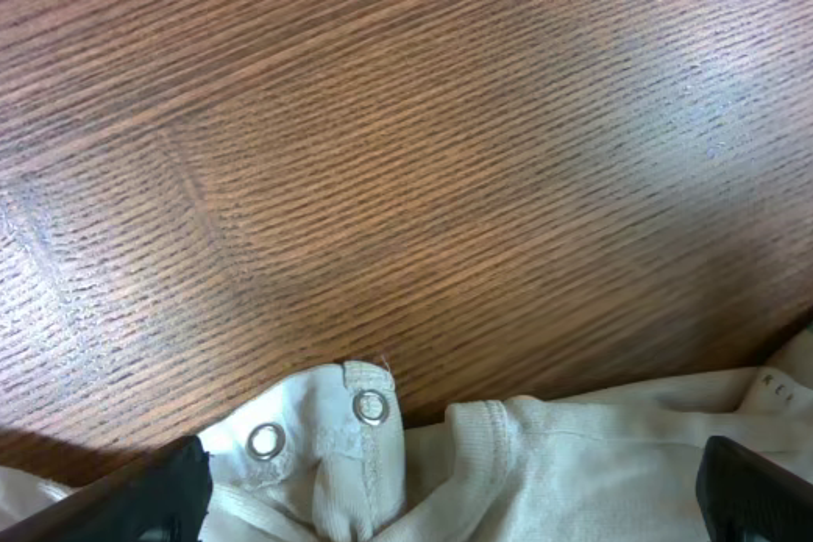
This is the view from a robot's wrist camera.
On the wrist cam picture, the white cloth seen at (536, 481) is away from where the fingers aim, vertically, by 1.3 inches down.
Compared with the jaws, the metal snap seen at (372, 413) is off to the left.
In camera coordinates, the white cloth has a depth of 5.2 inches.
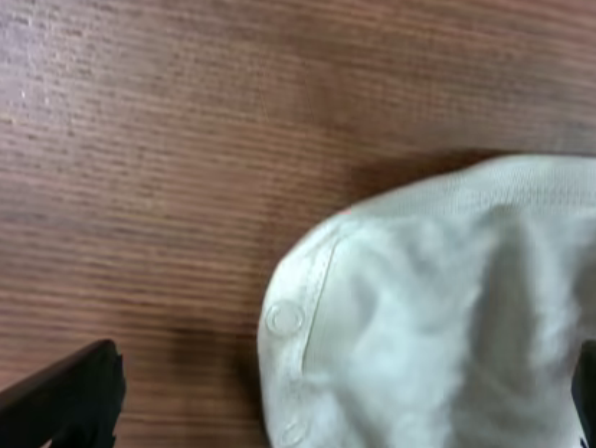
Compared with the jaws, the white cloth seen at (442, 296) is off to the right.
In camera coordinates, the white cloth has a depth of 5.2 inches.
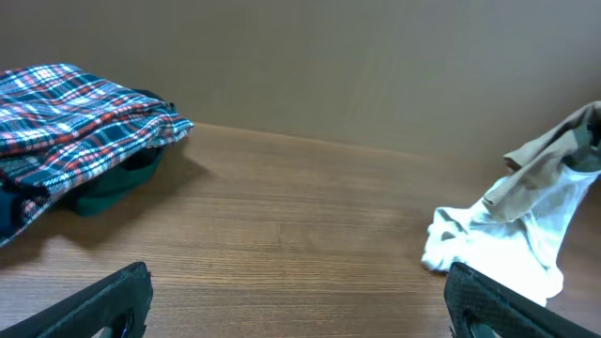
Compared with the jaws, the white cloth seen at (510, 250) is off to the right.
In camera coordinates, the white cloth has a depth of 15.7 inches.
